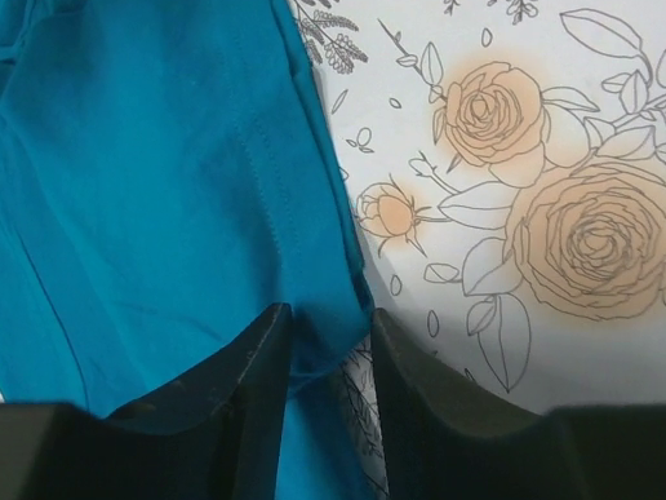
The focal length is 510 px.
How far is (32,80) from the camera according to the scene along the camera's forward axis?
0.698ft

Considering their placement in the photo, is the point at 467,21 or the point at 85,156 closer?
the point at 467,21

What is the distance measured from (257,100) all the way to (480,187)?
7.6cm

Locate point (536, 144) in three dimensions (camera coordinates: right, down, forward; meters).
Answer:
(0.051, -0.027, 0.127)

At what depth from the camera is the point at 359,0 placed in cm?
15.2

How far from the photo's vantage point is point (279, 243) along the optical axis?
0.160 metres

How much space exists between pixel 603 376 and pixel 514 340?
2.2 centimetres

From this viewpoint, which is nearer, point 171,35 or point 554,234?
point 554,234

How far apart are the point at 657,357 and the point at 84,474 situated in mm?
124

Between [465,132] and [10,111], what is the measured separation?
0.191 meters

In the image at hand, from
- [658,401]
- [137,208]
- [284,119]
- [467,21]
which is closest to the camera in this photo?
[658,401]

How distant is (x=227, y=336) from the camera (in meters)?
0.165

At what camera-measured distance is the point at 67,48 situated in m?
0.210

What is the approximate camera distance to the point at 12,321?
253 millimetres

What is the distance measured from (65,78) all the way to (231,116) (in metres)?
0.096

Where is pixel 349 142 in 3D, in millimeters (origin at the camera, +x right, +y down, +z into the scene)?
(5, -33, 156)

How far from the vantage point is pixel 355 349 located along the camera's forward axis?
0.511 feet

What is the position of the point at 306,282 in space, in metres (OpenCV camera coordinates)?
(-0.008, 0.010, 0.156)

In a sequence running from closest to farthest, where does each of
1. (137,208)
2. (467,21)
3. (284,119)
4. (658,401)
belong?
(658,401)
(467,21)
(284,119)
(137,208)

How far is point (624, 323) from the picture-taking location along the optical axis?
0.389 ft

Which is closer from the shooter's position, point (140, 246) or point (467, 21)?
point (467, 21)

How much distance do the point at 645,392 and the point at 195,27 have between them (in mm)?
173

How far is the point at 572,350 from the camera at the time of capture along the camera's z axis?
0.409 feet
